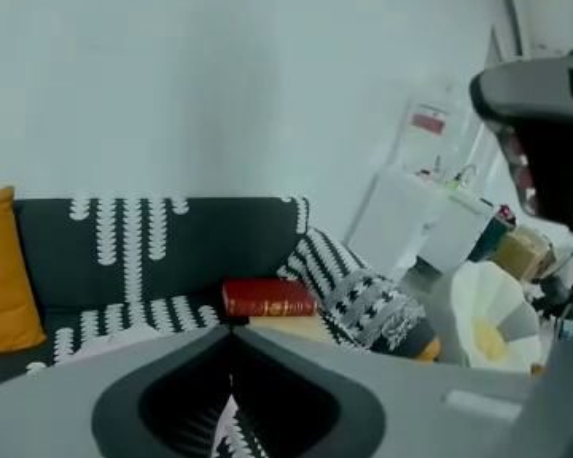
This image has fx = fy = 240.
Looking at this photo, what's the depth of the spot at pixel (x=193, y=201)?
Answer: 65.0 centimetres
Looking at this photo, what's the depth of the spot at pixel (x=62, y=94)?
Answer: 32.5 centimetres
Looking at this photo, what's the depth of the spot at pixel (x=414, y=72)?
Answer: 100.8 centimetres
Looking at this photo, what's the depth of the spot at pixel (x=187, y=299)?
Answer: 69.3 centimetres
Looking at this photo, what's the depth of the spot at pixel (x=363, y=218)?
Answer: 130.5 centimetres
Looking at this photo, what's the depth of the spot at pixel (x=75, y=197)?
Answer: 44.7 centimetres
